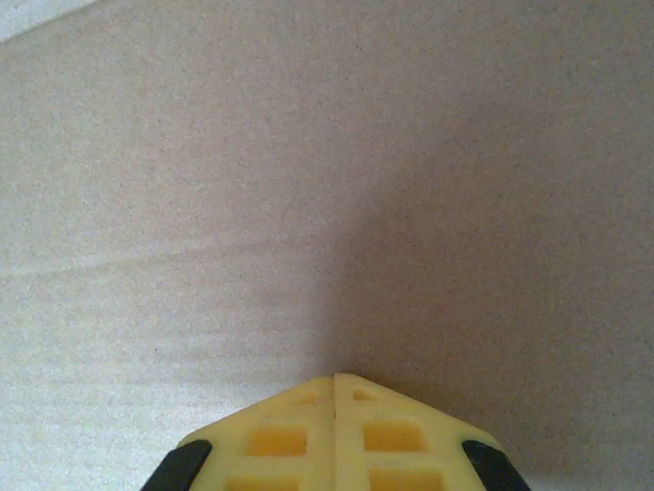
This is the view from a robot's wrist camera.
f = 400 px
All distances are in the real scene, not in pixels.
How far off is pixel (421,389) from pixel (641,125)?

67 millimetres

Quick one: depth of pixel (227,380)?

107 millimetres

By what amount is pixel (215,410) deeper than pixel (549,174)?

31 millimetres

Camera-to-pixel (263,120) range?

96 millimetres

what is distance between pixel (378,143) and pixel (263,120)

29 millimetres

What is the depth value of pixel (641,125)?

73 millimetres

Pixel (215,410) is how far from pixel (227,380)?

10 millimetres

